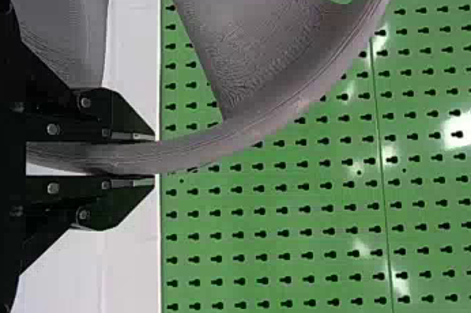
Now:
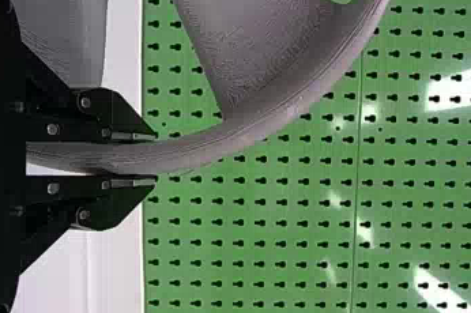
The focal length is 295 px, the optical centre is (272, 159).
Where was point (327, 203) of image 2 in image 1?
[356, 254]
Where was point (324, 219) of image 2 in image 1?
[355, 272]
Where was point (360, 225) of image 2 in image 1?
[395, 276]
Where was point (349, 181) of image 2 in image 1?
[378, 228]
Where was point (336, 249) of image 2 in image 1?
[373, 306]
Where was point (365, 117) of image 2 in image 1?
[386, 159]
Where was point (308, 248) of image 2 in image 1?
[341, 306]
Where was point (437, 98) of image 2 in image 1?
[460, 134]
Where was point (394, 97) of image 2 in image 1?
[414, 136]
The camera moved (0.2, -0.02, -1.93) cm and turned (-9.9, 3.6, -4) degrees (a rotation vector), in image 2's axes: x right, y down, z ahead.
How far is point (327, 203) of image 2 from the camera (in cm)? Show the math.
Same point in image 1: (356, 254)
Lens distortion: small
Without the rotation = (356, 254) rotated by (9.9, -3.6, 4) degrees = (329, 204)
Parallax in x = 329 - 327 = 2 px, too small to triangulate
Depth by eye ≈ 68.6 cm
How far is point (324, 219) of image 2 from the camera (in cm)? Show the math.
Same point in image 1: (355, 272)
Lens distortion: small
Without the rotation = (355, 272) rotated by (9.9, -3.6, 4) degrees = (326, 220)
Parallax in x = 326 - 324 = 2 px, too small to triangulate
Depth by eye ≈ 68.2 cm
